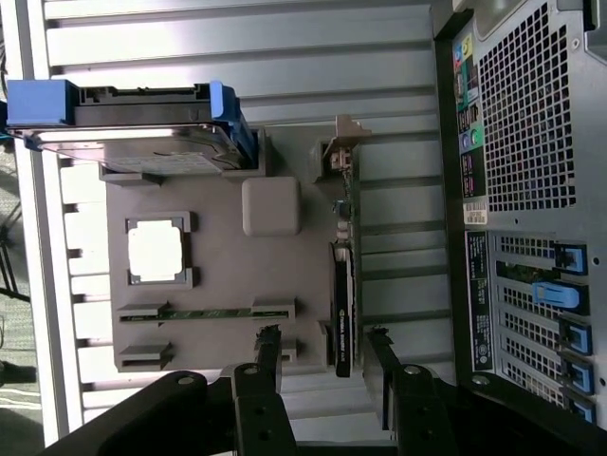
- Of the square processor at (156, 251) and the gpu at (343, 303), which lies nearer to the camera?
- Pretty sure it's the gpu.
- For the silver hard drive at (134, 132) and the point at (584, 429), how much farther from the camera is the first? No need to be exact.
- I'd say 9 cm.
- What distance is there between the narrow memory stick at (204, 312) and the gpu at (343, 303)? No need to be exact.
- 13 cm
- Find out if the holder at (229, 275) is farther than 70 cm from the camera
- nope
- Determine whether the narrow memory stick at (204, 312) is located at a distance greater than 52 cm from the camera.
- nope
